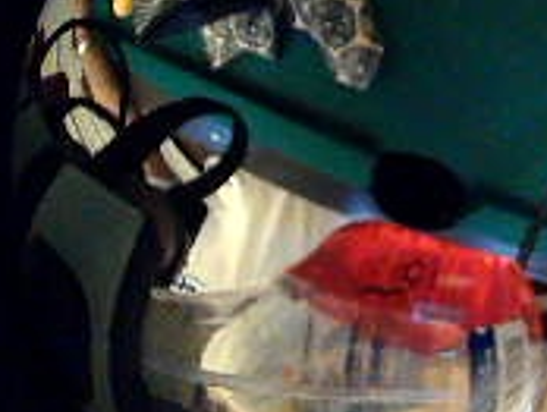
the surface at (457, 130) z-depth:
17 centimeters
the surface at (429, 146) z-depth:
20 centimeters
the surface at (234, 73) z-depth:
28 centimeters
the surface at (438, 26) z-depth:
12 centimeters
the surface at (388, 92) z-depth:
18 centimeters
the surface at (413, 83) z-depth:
16 centimeters
